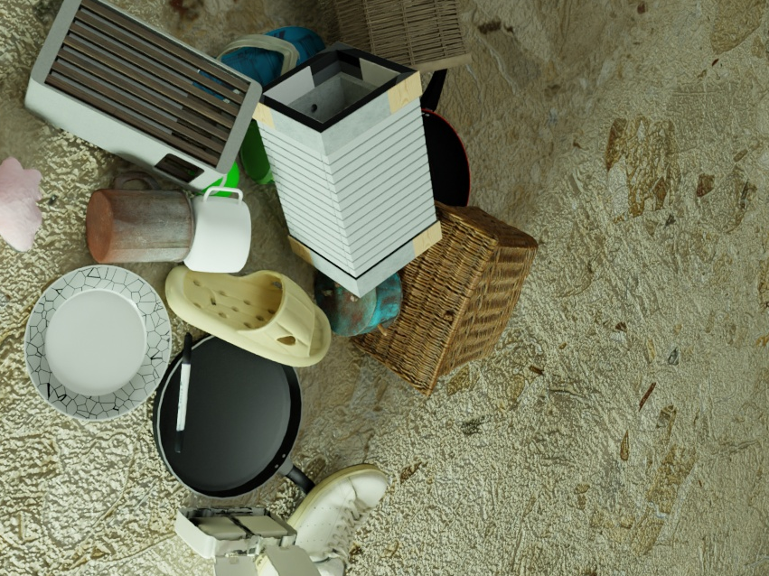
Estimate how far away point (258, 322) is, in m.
1.040
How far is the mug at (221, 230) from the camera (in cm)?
102.4
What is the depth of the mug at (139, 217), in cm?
99.4
